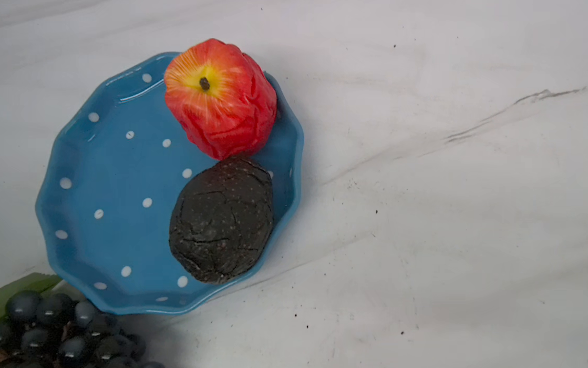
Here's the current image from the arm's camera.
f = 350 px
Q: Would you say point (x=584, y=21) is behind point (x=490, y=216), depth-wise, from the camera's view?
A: Yep
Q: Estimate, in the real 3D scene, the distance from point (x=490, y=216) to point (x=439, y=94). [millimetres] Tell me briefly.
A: Just about 104 mm.
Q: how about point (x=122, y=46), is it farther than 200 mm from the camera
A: Yep
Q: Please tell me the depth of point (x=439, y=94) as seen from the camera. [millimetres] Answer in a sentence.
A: I'd say 283 mm.
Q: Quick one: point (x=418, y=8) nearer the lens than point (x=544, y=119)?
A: Nope
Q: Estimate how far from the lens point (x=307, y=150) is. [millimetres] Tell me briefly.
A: Maybe 289 mm.
